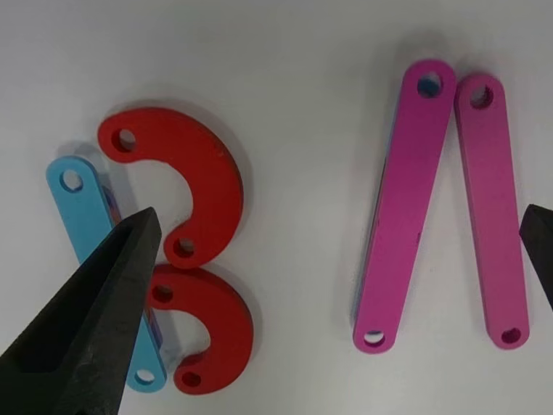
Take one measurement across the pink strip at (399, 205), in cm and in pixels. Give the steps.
Physical size ~ 2.1 cm
Edges: (377, 201), (426, 211)
Size in pixels = sqrt((426 - 377)**2 + (211 - 201)**2) = 50 px
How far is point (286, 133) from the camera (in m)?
0.189
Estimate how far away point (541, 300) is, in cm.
21.9
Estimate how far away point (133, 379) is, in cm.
22.7
